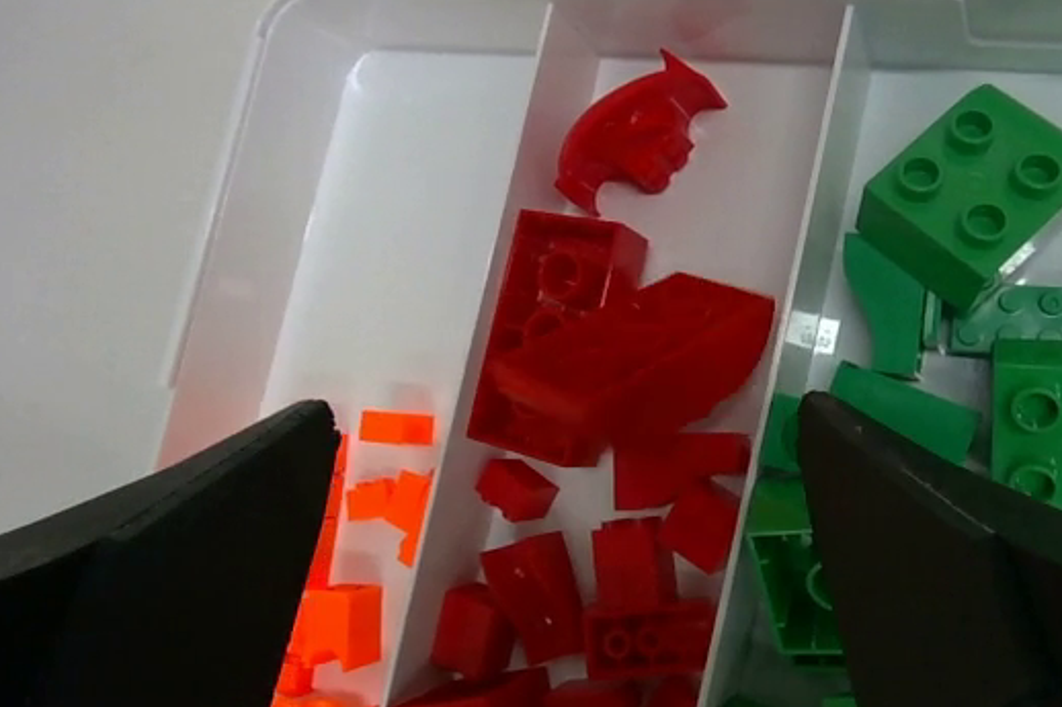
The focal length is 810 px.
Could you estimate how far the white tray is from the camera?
27.5 cm
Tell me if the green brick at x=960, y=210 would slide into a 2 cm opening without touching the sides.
No
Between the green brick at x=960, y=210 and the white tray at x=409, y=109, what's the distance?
18.3 cm
